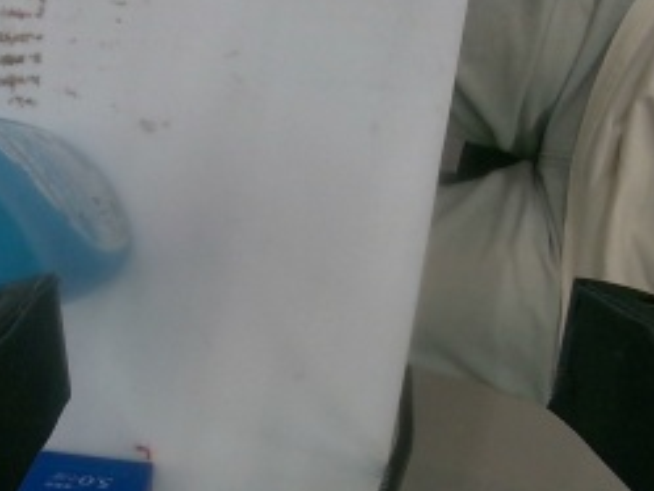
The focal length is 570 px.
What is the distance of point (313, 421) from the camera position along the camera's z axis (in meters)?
0.332

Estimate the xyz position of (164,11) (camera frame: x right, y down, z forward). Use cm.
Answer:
(-8.6, -12.3, 29.3)

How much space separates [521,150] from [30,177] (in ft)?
1.378

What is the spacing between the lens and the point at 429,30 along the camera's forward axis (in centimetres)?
31.5

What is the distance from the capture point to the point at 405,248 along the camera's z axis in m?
0.328

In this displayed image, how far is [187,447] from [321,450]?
79 mm

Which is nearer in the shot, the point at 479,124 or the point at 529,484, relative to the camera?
the point at 479,124

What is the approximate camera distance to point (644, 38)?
1.376 ft

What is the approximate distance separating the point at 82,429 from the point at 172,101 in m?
0.194

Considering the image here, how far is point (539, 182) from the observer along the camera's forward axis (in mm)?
488

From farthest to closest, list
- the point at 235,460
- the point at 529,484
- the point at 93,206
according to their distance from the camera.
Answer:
the point at 529,484, the point at 235,460, the point at 93,206

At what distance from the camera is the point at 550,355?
458mm

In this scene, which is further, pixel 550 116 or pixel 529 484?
pixel 529 484

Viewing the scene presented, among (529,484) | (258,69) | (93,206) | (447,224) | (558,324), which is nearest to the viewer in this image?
(93,206)

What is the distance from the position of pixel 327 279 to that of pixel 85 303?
13.7cm

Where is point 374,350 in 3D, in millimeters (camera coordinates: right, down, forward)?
(26, 61, 333)

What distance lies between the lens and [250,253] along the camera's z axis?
315 mm

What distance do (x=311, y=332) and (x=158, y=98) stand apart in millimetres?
154

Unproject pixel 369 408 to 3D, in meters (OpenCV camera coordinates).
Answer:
(0.023, 0.095, 0.337)

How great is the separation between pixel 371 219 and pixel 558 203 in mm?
209

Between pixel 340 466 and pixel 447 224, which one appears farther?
pixel 447 224

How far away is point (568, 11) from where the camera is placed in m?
0.433

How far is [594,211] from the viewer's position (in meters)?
0.428
